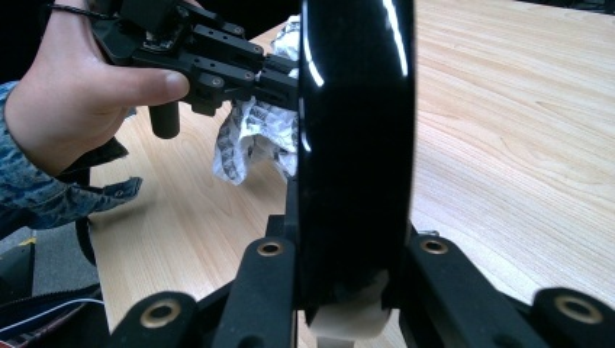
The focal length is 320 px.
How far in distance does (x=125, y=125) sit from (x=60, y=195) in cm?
23.1

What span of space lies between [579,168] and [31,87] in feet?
1.269

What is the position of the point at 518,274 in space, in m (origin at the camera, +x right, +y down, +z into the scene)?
(0.137, 0.065, 0.203)

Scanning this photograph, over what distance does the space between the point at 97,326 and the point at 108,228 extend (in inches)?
3.72

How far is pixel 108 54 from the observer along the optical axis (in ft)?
0.611

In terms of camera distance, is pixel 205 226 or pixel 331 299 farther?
pixel 205 226

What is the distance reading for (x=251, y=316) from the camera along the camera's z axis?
0.055m

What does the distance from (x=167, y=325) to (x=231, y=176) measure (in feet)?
0.651

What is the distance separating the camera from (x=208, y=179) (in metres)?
0.333

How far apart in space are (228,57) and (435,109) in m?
0.213

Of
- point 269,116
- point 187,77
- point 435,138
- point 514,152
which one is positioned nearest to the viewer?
point 187,77

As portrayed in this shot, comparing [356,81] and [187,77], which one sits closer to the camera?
[356,81]

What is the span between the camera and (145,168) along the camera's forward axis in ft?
1.210

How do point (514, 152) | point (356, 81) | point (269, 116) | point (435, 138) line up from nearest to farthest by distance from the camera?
point (356, 81), point (269, 116), point (514, 152), point (435, 138)

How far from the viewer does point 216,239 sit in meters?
0.277

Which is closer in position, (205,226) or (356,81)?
(356,81)

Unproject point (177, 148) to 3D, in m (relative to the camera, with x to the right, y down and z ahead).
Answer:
(-0.157, -0.031, 0.382)

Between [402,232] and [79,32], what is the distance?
21.9cm

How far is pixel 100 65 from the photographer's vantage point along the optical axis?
18.4 cm

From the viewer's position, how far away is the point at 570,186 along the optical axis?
23.5 cm

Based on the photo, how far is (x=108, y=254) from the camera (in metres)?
0.295

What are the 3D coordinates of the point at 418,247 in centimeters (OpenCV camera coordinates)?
(2.7, 1.8, 7.6)

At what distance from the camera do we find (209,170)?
0.341 meters
